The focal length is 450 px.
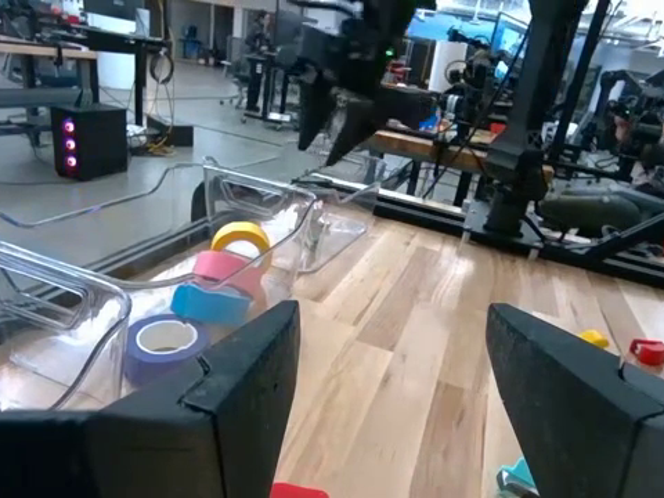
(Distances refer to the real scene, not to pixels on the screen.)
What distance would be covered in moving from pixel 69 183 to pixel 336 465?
143.72 inches

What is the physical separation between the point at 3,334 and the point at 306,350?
230 mm

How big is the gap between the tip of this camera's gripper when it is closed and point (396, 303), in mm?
397

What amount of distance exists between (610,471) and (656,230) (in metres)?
0.740

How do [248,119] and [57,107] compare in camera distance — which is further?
[248,119]

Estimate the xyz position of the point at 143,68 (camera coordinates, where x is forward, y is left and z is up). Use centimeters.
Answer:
(415.4, 170.8, 163.9)

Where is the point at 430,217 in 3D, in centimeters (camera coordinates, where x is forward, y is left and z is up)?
(76.6, -17.1, 5.4)

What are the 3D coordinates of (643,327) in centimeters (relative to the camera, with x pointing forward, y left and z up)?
(53.4, -39.0, -9.8)

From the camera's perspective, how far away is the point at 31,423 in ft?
0.120

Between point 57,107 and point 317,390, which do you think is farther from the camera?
point 57,107

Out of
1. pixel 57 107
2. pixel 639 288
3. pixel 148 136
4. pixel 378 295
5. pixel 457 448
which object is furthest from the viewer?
pixel 148 136

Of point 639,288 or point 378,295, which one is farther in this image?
point 639,288

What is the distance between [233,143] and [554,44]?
14.514 feet

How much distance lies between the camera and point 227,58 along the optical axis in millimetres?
5123

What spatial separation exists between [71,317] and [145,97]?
4866 millimetres

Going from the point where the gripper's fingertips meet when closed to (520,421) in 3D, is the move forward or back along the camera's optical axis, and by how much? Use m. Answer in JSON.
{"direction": "back", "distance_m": 0.021}

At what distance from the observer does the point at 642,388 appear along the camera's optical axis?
0.207 ft

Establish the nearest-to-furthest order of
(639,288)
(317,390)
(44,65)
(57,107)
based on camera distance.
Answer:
(317,390), (639,288), (57,107), (44,65)

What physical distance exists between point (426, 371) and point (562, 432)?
1.087ft

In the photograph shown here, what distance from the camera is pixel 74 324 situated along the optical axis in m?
0.365

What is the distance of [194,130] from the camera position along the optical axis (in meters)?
4.857

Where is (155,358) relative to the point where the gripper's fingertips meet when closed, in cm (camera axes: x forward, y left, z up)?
(21.2, 14.0, -5.8)

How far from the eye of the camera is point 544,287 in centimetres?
60.3

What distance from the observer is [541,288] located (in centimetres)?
59.6

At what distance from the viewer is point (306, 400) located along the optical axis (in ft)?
1.116

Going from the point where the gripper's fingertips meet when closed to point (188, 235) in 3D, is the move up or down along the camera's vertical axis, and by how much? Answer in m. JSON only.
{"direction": "up", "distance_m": 0.036}

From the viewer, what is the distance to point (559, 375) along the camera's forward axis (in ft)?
0.241
